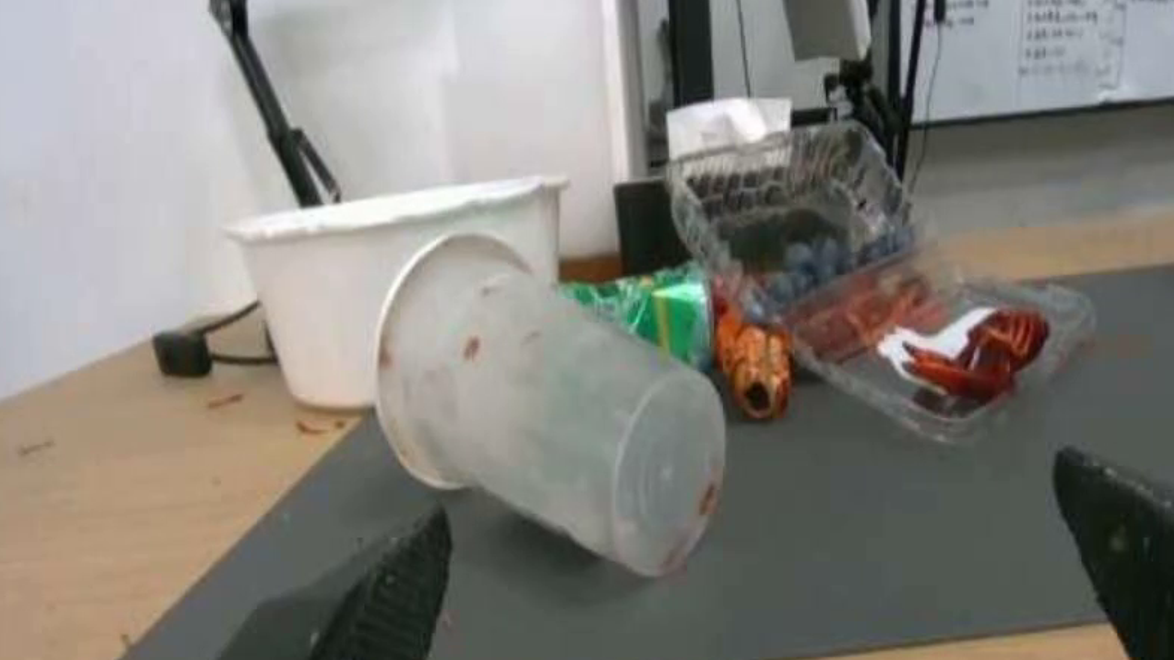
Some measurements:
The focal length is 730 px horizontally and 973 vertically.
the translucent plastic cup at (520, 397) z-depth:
0.260 m
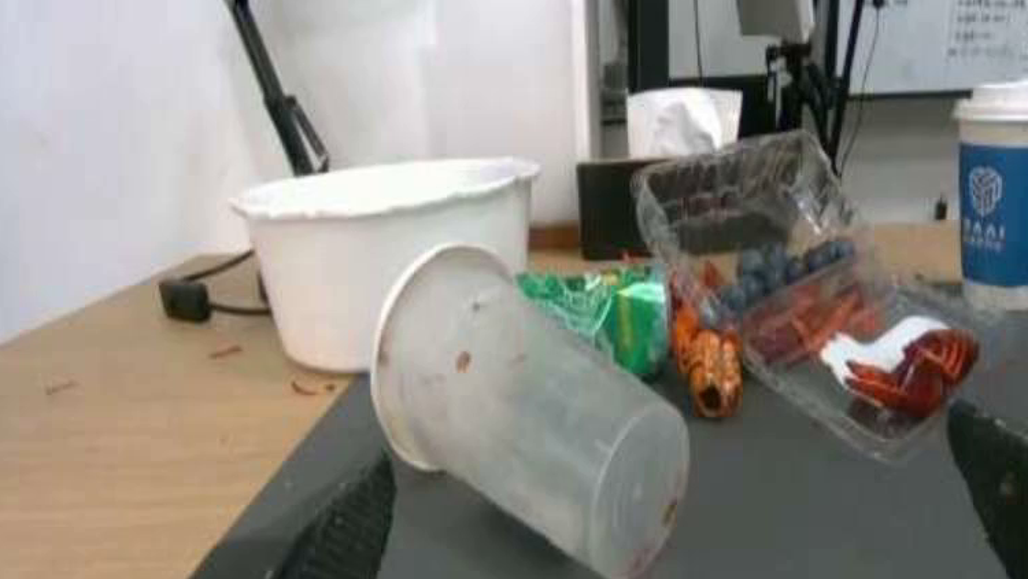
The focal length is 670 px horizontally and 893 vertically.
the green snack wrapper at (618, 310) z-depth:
0.413 m
